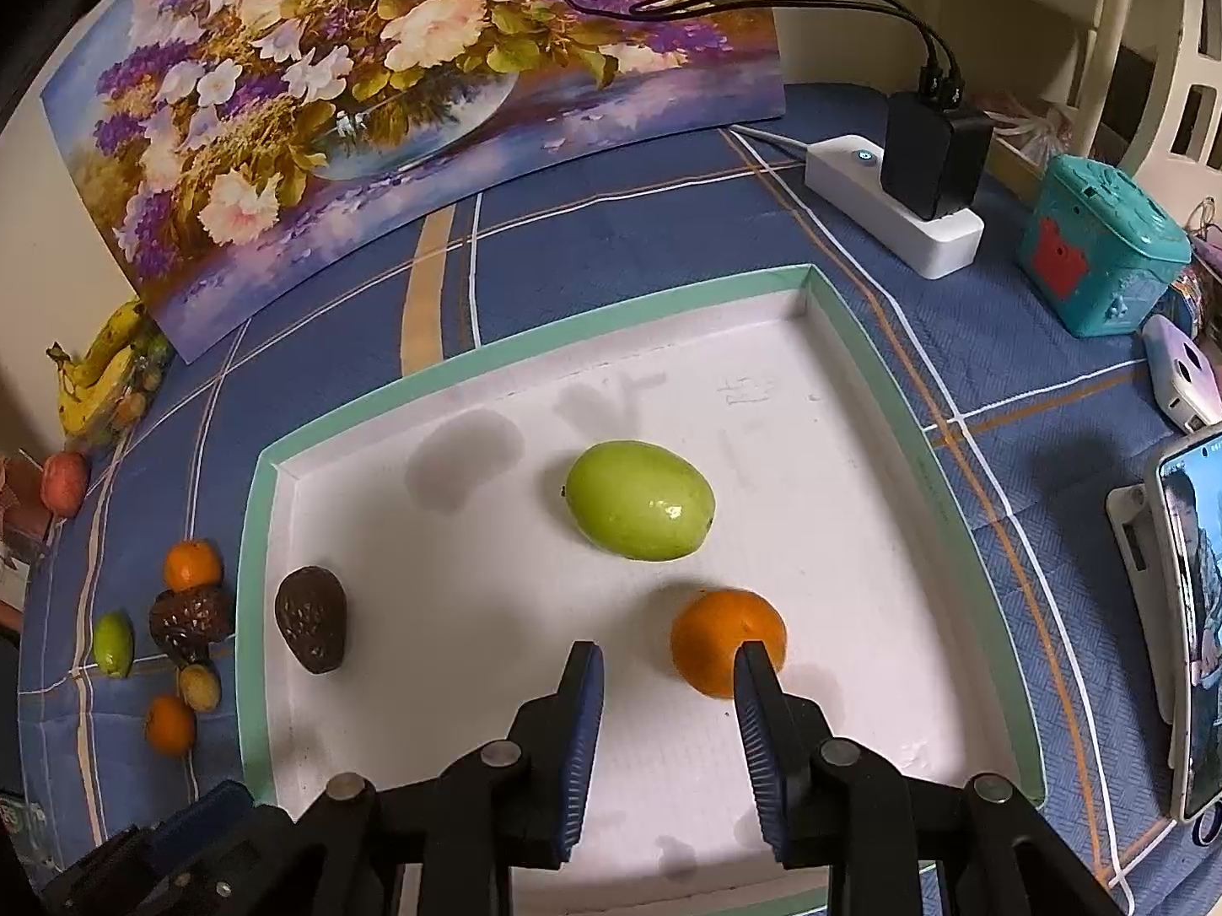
**Question:** Pushed sideways the long way to the frame's border, which border does the tray at <424, 490> hit, right or left?
1. right
2. left
**Answer:** 1

**Question:** For a narrow frame that holds only half the photo, right or left, which half should go in so the part of the blue cloth at <1034, 417> is excluded?
1. left
2. right
**Answer:** 1

